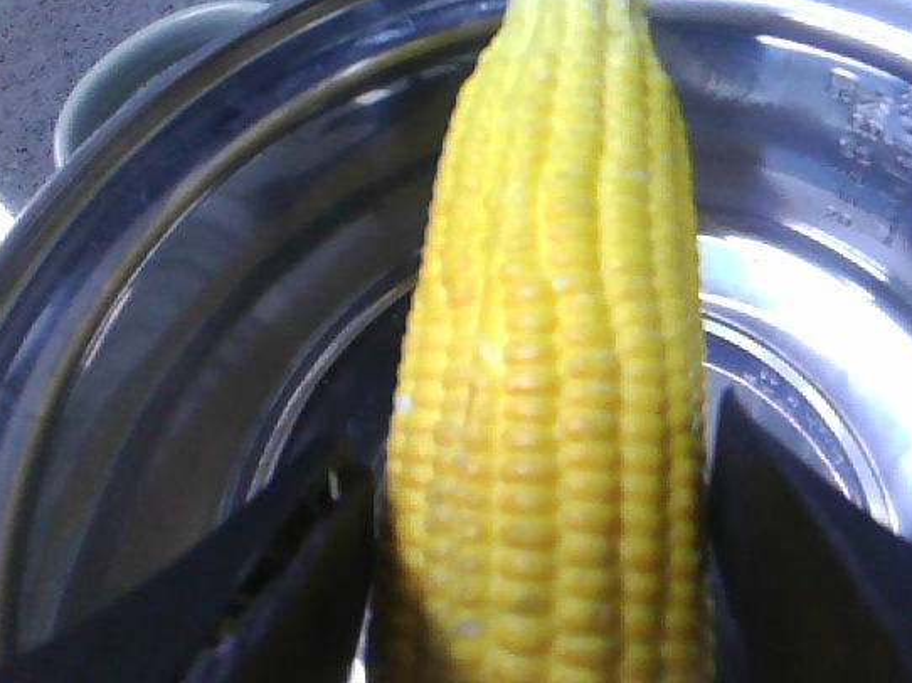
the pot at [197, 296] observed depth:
18.7 cm
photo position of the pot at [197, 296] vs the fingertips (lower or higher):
higher
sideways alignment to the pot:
7.6 cm to the left
